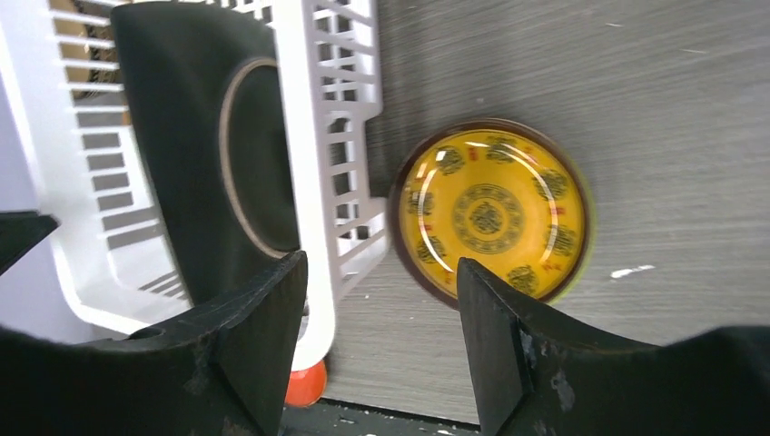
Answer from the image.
Is the claim 'the dish rack seen at (x=121, y=283) is not on the right side of the photo' correct? Return JSON.
Answer:
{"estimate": "yes"}
After spinning the image a full circle, would the dish rack seen at (x=121, y=283) lie left or right of centre? Return JSON.
Answer:
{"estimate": "left"}
